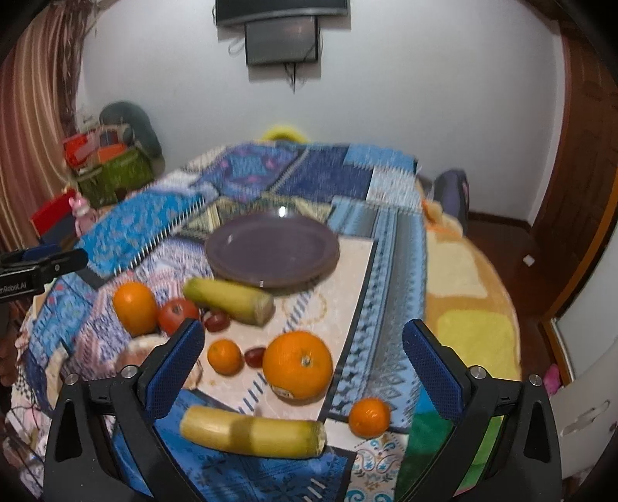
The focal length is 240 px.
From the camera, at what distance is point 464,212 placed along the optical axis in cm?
119.7

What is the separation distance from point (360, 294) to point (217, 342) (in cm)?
17.8

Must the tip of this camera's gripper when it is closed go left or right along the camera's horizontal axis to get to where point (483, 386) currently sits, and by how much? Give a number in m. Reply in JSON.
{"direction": "right", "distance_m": 0.058}

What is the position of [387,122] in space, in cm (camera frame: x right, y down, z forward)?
(50.2, -77.8, 118.1)

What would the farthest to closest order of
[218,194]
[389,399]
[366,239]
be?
[218,194] → [366,239] → [389,399]

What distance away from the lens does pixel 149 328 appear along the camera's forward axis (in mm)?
225

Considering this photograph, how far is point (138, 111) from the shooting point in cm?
108.8

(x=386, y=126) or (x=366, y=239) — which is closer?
(x=366, y=239)

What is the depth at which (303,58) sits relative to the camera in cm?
93.6

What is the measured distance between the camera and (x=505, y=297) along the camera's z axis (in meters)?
0.30

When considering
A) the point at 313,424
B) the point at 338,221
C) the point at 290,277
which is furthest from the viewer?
the point at 338,221

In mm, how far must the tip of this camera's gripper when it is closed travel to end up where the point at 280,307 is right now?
150

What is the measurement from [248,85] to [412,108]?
97.1 cm

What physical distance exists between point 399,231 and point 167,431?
1.387 ft

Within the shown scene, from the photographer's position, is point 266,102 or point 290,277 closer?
point 290,277

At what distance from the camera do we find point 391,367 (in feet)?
0.70

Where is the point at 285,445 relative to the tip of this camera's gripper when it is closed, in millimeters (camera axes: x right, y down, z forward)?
(-13, 106, 9)

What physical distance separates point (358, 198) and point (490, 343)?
380 mm

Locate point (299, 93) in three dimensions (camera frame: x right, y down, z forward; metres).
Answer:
(-0.014, -0.926, 1.135)

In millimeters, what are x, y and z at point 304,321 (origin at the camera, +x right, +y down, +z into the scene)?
(3, 74, 262)

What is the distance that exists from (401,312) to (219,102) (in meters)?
1.50

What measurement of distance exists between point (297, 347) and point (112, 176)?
5.191 ft

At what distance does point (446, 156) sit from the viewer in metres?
1.24

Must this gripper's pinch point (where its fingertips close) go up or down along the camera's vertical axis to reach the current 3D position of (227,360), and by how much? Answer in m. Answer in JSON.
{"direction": "down", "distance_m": 0.060}

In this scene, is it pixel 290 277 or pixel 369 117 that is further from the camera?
pixel 369 117

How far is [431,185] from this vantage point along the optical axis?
70.7cm

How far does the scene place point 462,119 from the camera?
3.456 feet
